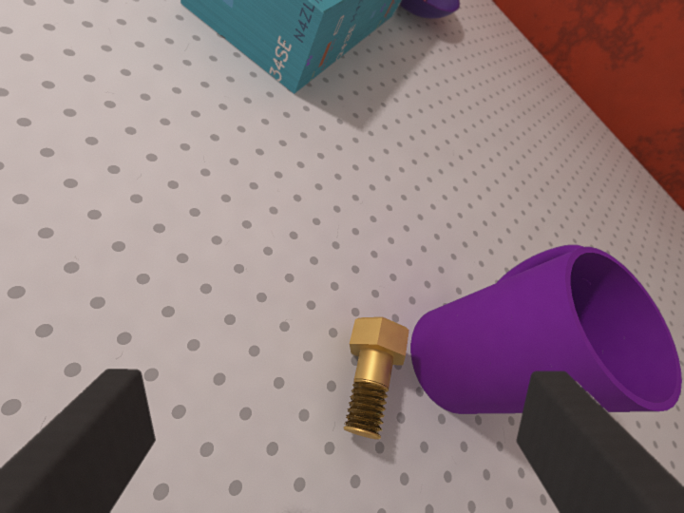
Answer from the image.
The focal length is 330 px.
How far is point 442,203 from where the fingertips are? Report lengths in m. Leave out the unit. 0.242
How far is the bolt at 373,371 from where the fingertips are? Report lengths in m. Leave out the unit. 0.093
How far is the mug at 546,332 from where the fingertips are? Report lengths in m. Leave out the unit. 0.100
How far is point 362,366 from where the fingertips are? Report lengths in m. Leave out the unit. 0.096
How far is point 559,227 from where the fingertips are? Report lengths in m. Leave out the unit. 0.373
